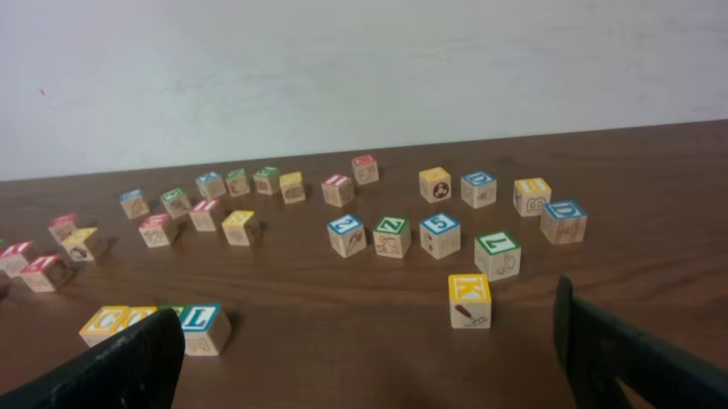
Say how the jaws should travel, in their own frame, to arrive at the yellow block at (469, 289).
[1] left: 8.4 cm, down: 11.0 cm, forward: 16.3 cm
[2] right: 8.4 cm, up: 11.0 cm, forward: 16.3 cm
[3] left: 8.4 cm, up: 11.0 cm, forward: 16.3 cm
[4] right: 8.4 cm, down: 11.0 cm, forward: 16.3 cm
[4] right: 8.4 cm, down: 11.0 cm, forward: 16.3 cm
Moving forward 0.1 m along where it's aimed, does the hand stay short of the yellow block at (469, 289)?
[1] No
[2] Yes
[2] Yes
